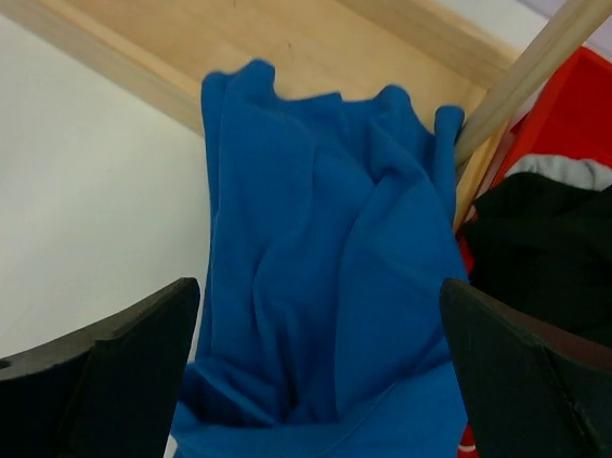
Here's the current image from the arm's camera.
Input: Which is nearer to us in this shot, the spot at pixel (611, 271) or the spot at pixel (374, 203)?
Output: spot at pixel (611, 271)
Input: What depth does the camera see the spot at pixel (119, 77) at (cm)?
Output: 37.0
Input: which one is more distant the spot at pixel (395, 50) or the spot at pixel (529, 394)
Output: spot at pixel (395, 50)
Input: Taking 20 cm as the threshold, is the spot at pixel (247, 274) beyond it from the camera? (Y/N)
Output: Y
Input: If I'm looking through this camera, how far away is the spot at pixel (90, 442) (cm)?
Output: 8.2
